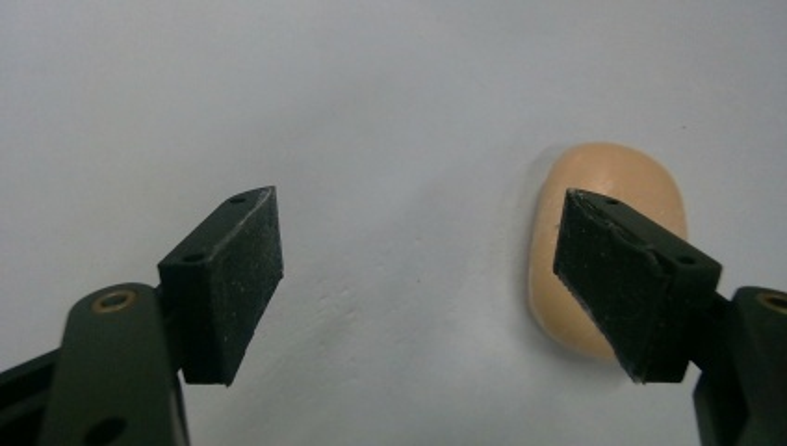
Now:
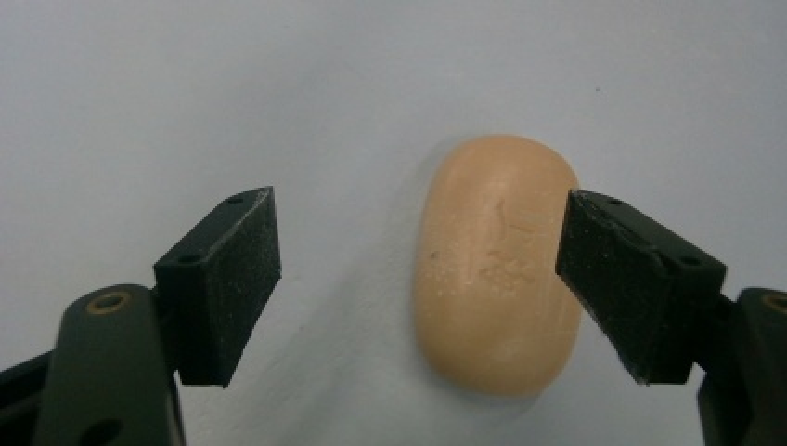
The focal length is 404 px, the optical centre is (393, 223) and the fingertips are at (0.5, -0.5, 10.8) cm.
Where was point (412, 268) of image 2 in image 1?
[524, 245]
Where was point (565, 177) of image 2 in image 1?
[661, 180]
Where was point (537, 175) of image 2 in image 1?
[635, 177]
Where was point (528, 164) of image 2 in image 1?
[627, 167]
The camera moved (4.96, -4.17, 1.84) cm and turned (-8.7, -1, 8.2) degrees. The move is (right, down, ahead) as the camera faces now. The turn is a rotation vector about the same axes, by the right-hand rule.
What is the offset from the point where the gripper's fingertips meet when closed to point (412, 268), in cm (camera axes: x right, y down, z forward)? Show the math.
Match in image 1: (524, 245)
Lens distortion: small
Without the rotation = (524, 245) rotated by (8.7, 1, -8.2) degrees = (530, 164)
Disparity in x = 530 - 412 = 118 px
Pixels from centre = 530 - 393 = 137 px
Depth = (focal length * move right - pixels from centre * move ahead) / disparity = (404 * 4.96 - 137 * 1.84) / 118 = (2003.84 - 252.08) / 118 = 1751.76 / 118 = 14.8 cm
Right of the camera = (x - centre x) * depth / focal length = (412 - 393) * 14.8 / 404 = 0.7 cm
Down from the camera = (y - centre y) * depth / focal length = (268 - 223) * 14.8 / 404 = 1.6 cm
Offset = (right, down, depth) - fingertips = (0.7, 1.6, 14.8) - (0.5, -0.5, 10.8) = (0.2, 2.1, 4.0) cm
Would the fingertips close on that exact spot? no
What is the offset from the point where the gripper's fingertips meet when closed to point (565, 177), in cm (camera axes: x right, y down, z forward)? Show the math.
Match in image 1: (661, 180)
Lens distortion: small
Without the rotation = (661, 180) rotated by (8.7, 1, -8.2) degrees = (667, 75)
Disparity in x = 667 - 565 = 102 px
Pixels from centre = 667 - 393 = 274 px
Depth = (focal length * move right - pixels from centre * move ahead) / disparity = (404 * 4.96 - 274 * 1.84) / 102 = (2003.84 - 504.16) / 102 = 1499.68 / 102 = 14.7 cm
Right of the camera = (x - centre x) * depth / focal length = (565 - 393) * 14.7 / 404 = 6.3 cm
Down from the camera = (y - centre y) * depth / focal length = (177 - 223) * 14.7 / 404 = -1.7 cm
Offset = (right, down, depth) - fingertips = (6.3, -1.7, 14.7) - (0.5, -0.5, 10.8) = (5.8, -1.2, 3.9) cm
Would the fingertips close on that exact spot? no
